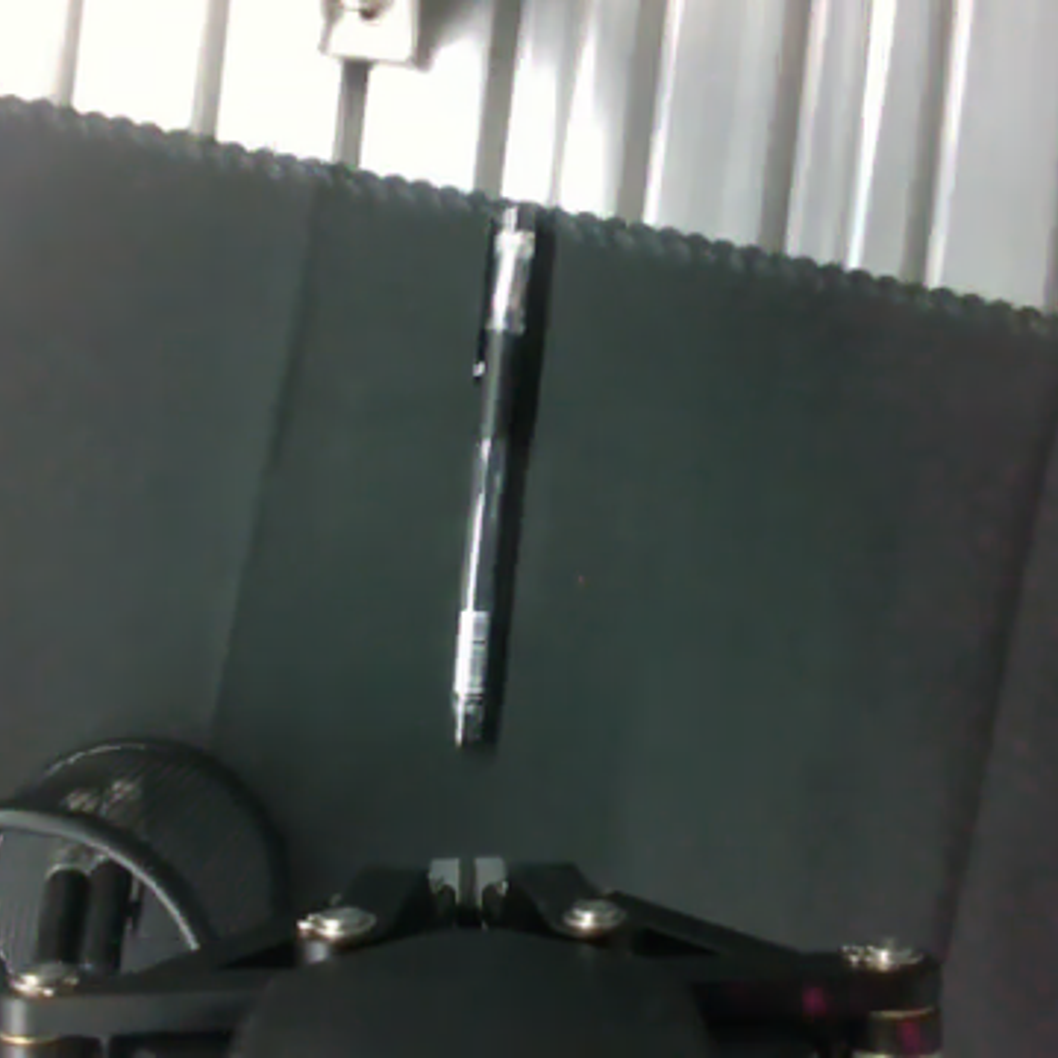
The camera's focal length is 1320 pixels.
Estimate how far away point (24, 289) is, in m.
0.366
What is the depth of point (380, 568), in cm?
36.3
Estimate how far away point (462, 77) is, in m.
0.369
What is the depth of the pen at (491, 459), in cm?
36.4
